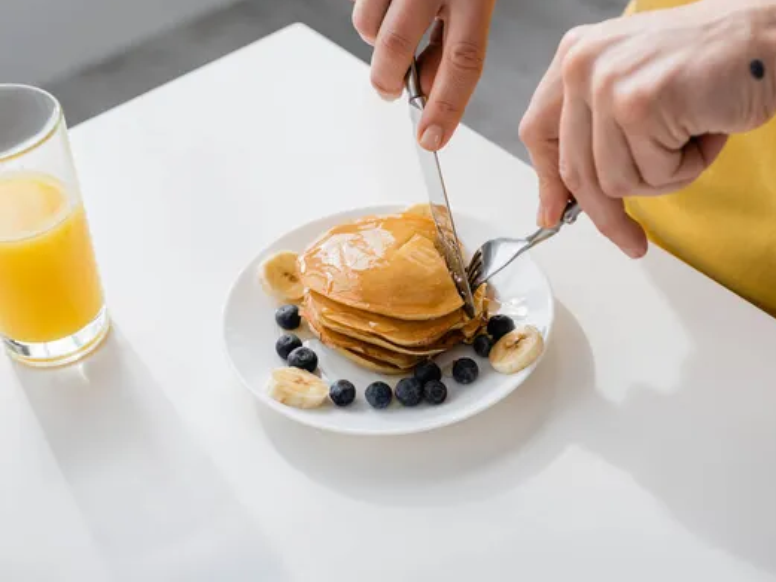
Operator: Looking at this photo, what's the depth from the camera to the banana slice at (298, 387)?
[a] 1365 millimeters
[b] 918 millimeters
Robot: b
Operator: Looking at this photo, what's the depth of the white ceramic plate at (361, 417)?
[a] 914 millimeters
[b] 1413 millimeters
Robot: a
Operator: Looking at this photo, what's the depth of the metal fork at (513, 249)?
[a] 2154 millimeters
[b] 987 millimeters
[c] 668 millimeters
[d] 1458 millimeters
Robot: b
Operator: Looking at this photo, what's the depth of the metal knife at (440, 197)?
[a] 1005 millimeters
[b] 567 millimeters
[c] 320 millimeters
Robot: a
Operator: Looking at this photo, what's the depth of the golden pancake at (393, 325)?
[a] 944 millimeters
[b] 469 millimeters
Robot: a
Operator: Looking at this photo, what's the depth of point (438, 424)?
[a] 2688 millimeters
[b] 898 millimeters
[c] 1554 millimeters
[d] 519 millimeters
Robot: b
